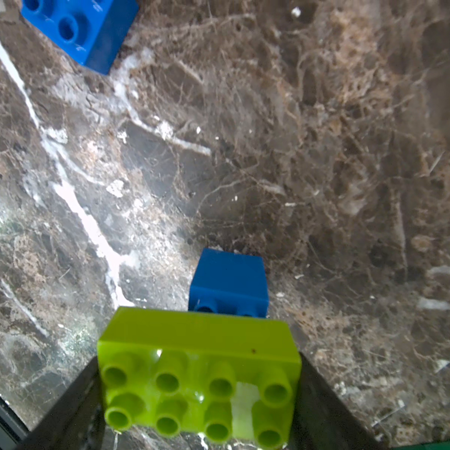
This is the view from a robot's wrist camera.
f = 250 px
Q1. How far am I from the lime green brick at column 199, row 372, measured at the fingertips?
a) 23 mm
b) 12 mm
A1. a)

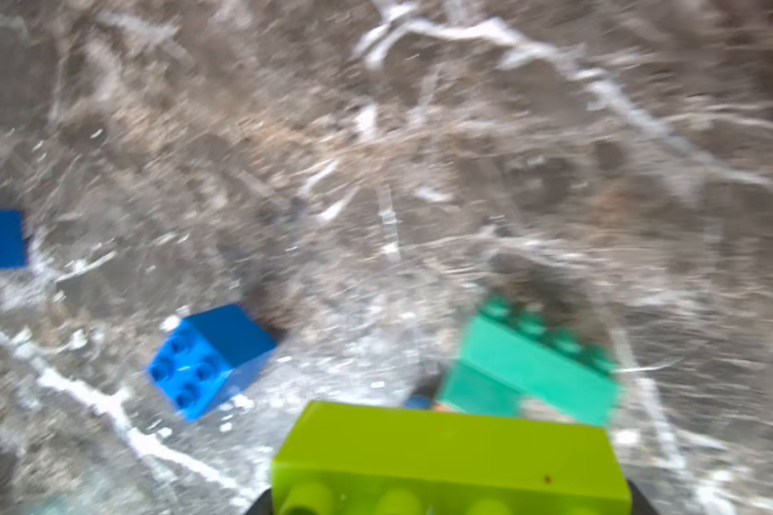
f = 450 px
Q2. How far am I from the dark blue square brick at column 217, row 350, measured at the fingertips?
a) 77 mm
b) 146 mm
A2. b)

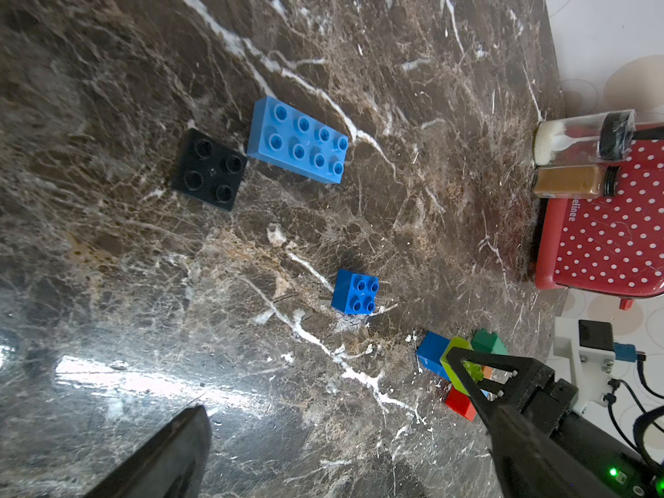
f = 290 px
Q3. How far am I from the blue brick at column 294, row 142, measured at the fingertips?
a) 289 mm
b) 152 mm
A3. b)

